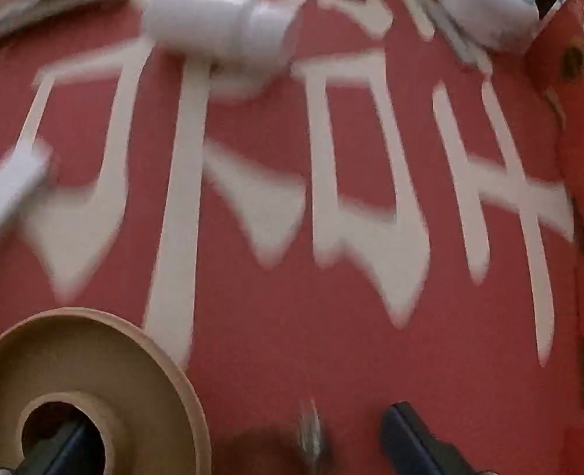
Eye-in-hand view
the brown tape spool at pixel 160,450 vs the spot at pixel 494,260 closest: brown tape spool at pixel 160,450
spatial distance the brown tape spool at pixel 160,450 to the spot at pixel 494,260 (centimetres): 14.5
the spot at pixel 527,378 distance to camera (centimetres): 12.2
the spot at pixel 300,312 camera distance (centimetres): 11.8
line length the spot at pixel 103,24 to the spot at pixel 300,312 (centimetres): 18.9
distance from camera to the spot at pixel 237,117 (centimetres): 14.2
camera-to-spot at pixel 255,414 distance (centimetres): 10.4
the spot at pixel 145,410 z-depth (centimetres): 8.6
